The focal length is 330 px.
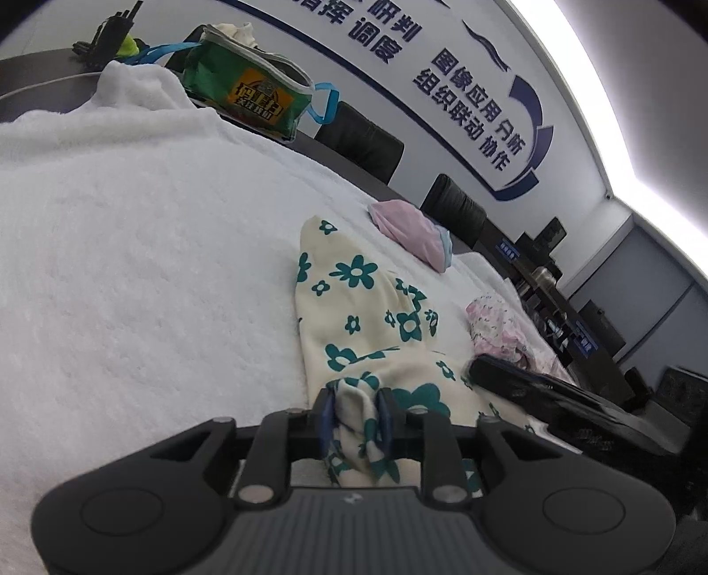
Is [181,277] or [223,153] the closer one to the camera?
[181,277]

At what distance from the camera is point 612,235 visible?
3.452 metres

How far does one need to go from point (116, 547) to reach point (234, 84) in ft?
2.334

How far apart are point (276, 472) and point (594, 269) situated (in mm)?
5146

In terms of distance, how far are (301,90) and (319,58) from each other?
2.088 meters

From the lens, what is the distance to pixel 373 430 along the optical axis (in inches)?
5.28

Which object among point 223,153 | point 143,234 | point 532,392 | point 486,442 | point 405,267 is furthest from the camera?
point 405,267

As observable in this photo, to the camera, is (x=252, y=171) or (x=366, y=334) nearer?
(x=366, y=334)

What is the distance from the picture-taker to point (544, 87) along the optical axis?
2.294 meters

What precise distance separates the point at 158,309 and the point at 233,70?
593mm

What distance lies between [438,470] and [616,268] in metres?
5.120

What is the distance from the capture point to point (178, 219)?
8.62 inches

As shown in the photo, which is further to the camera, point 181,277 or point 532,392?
point 532,392

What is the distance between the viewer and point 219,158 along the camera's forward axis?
1.137ft

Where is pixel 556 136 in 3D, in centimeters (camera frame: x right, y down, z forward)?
(226.2, -205.8, 273.8)

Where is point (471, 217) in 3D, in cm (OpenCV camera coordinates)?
(73.3, -64.3, 190.4)

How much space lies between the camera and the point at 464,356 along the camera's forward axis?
0.388 metres

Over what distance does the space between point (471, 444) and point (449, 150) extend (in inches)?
127.55

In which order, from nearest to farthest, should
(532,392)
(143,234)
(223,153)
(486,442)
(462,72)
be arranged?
1. (486,442)
2. (143,234)
3. (532,392)
4. (223,153)
5. (462,72)

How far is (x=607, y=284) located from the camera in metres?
3.610

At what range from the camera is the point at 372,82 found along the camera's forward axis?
7.029 feet

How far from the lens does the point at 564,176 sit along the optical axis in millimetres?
3143

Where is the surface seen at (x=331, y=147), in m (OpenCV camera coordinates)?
(-0.118, -0.901, 1.547)
